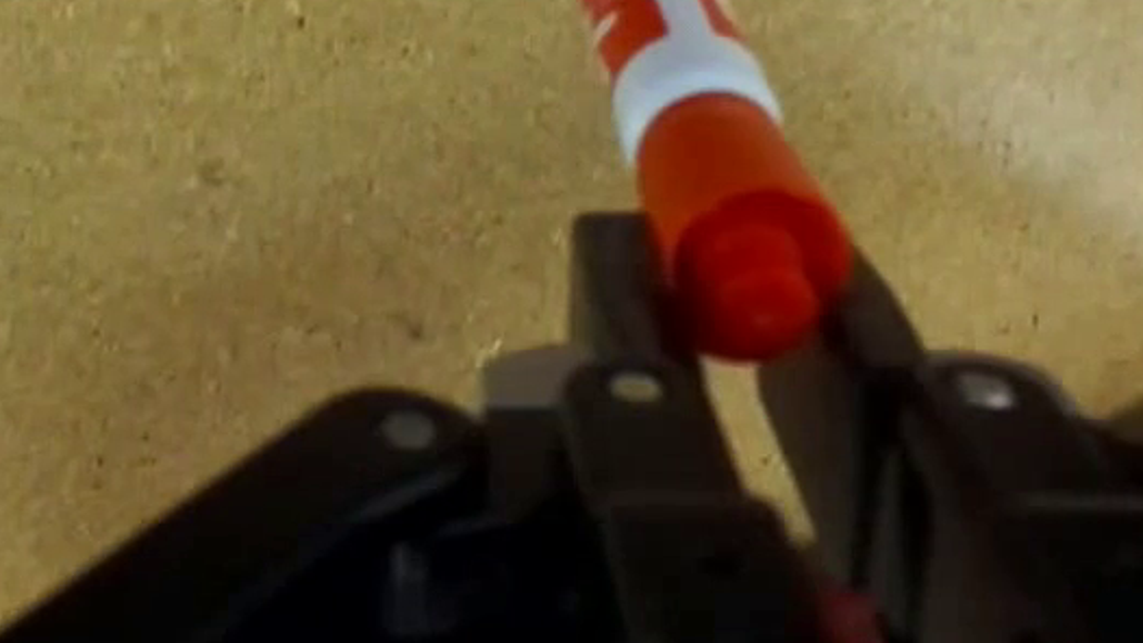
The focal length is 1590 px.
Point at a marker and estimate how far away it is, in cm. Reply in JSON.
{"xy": [750, 235], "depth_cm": 14.8}
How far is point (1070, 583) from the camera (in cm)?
9.6
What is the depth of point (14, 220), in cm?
42.4
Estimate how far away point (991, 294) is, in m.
0.494
